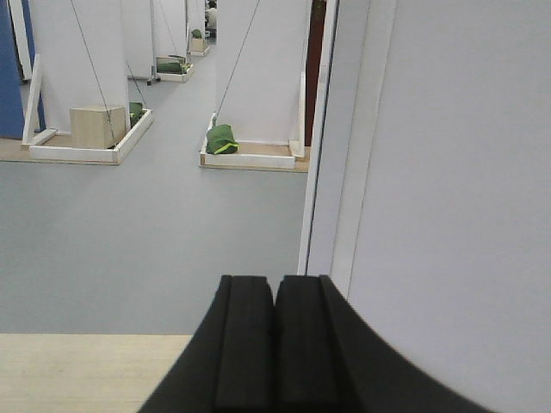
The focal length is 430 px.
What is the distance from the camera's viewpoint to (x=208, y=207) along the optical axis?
2.230 m

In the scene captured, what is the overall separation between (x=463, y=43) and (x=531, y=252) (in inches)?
11.71

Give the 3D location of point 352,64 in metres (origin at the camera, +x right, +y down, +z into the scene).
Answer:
(0.080, -0.139, 0.458)

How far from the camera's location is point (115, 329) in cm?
136.4

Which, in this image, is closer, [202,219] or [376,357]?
[376,357]

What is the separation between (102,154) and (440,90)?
255.0 cm

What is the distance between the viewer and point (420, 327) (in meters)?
0.611

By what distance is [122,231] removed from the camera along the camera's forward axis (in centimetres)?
193.2

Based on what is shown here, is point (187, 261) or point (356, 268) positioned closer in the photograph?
point (356, 268)

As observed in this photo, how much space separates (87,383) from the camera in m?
1.150

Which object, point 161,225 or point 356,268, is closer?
point 356,268

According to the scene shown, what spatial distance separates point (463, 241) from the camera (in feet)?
1.831

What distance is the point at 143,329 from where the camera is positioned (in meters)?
1.369

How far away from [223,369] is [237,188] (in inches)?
95.52

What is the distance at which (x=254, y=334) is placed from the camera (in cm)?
8.9

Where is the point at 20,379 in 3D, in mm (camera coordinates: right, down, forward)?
(-687, 496, 1145)

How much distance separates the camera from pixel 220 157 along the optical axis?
2.775 meters

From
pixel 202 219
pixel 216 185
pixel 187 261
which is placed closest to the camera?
pixel 187 261

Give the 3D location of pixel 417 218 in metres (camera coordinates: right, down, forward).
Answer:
(0.176, 0.032, 0.540)

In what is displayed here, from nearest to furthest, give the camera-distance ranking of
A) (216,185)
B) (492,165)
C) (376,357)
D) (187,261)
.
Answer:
(376,357)
(492,165)
(187,261)
(216,185)

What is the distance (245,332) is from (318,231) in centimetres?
44.6

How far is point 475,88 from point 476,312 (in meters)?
0.322

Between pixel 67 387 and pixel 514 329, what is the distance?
42.42 inches
